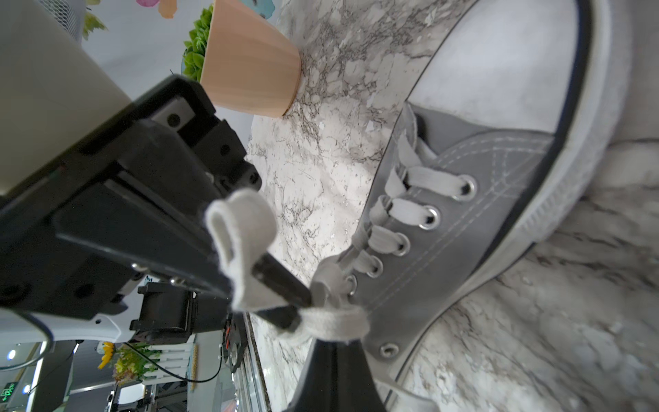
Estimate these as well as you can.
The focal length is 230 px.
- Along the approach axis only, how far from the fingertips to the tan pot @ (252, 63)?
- 28.2 cm
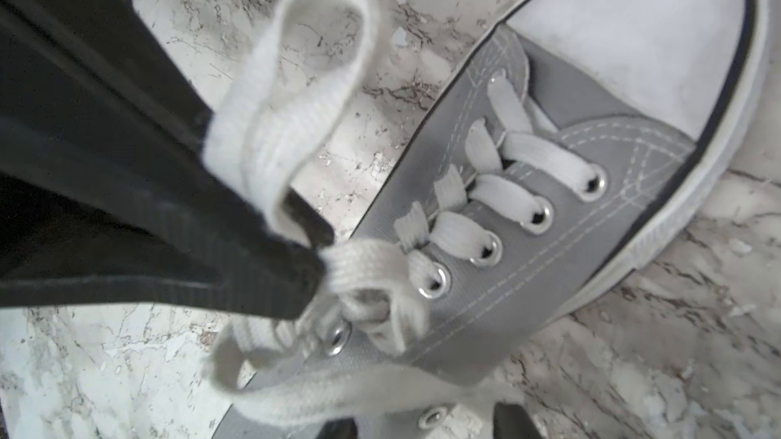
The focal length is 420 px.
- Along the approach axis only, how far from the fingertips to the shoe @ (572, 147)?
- 4.5 cm
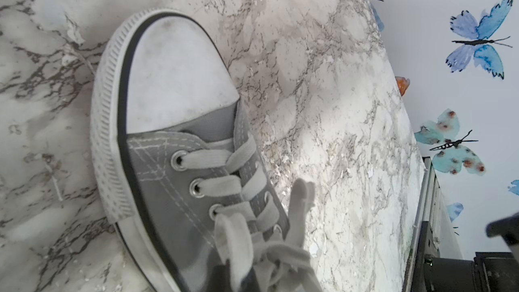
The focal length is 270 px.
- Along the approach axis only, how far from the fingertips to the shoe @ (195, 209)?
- 3.9 cm
